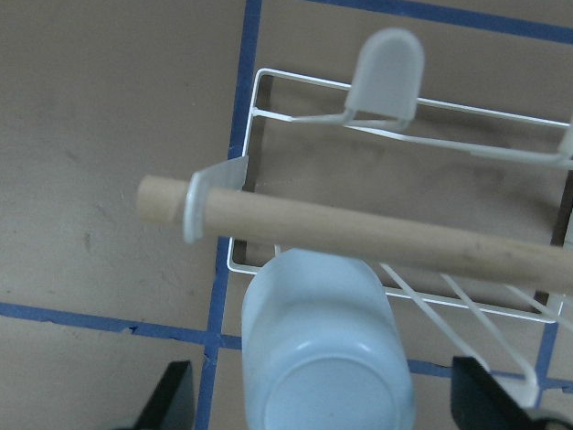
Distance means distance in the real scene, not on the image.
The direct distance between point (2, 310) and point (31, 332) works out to 25 millimetres.
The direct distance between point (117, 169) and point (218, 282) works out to 102 millimetres.
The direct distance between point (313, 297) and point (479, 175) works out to 183 millimetres.
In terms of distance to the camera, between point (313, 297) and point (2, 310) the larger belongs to point (2, 310).
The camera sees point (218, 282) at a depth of 296 millimetres.
